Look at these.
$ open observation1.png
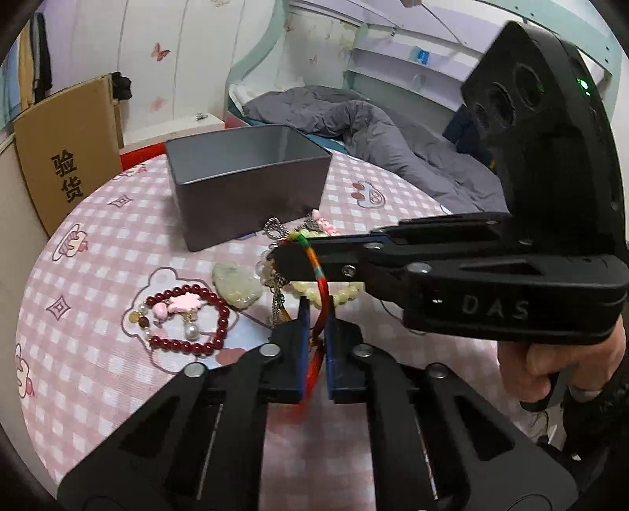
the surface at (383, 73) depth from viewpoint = 1.63 m
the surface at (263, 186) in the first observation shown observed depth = 0.19 m
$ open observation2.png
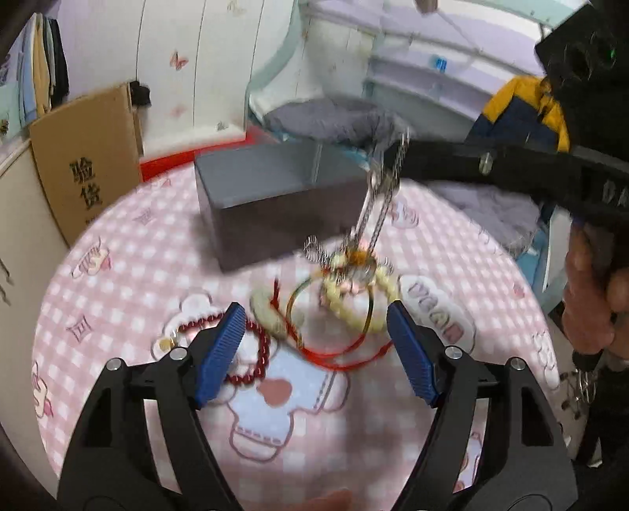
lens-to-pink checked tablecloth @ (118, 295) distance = 0.15 m
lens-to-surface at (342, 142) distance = 1.22 m
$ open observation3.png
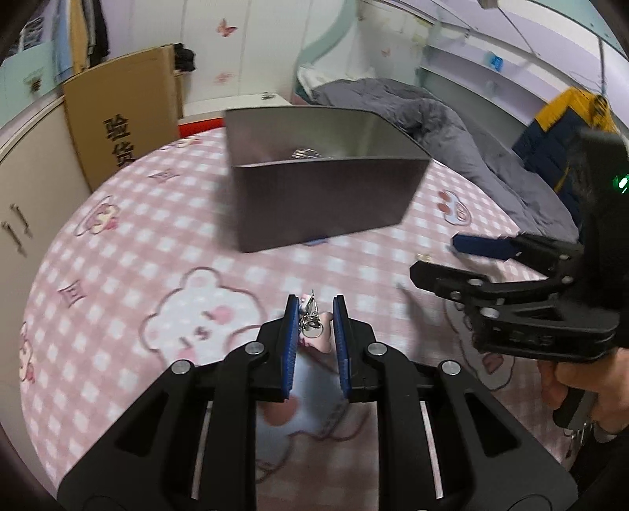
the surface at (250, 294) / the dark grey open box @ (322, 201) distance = 0.07 m
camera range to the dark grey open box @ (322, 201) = 0.15 m
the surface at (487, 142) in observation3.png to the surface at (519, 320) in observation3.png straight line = 1.35 m
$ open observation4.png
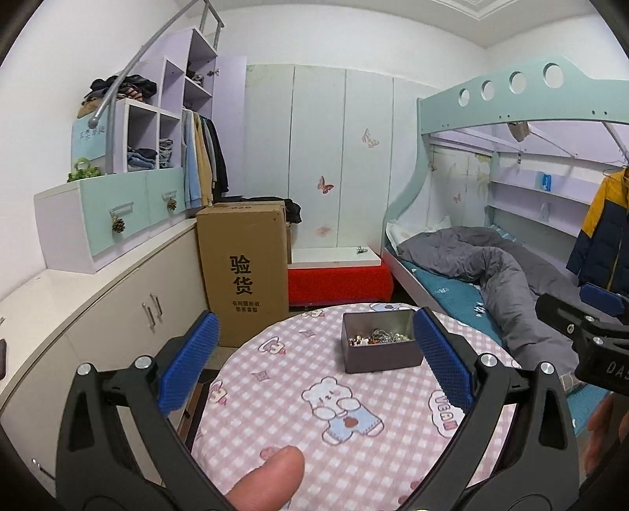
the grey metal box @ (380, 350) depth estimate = 0.35 m
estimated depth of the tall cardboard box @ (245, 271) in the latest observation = 1.20 m
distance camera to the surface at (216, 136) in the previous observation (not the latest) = 0.26 m
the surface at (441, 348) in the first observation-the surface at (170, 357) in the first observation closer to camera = The surface at (170, 357) in the first observation
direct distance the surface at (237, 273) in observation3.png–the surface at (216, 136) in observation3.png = 0.20 m
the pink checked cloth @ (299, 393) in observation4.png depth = 0.32 m
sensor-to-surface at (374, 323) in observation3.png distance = 0.14 m
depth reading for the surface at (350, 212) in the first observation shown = 0.27 m
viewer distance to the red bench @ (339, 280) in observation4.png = 1.65 m
